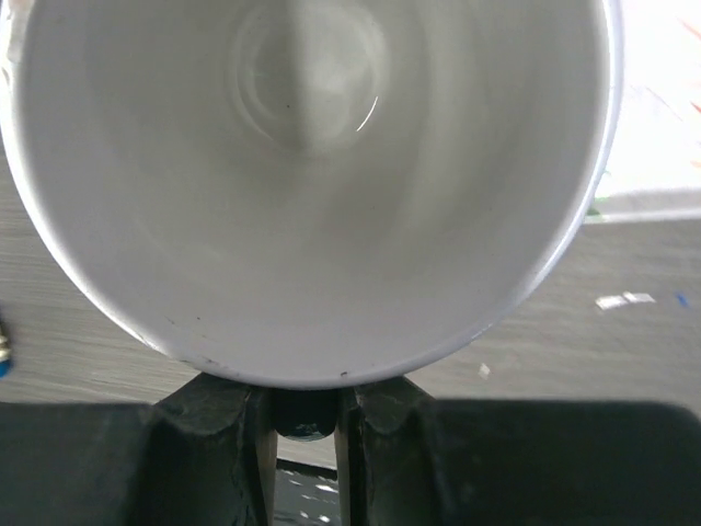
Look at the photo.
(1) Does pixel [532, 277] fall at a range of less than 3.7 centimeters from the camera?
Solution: No.
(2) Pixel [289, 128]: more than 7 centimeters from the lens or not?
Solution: Yes.
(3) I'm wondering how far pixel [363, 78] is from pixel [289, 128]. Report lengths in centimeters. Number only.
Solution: 2.7
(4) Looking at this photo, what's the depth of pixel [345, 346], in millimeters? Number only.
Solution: 93
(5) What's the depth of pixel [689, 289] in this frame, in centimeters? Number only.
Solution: 27.3
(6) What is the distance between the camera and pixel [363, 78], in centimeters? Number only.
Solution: 14.7
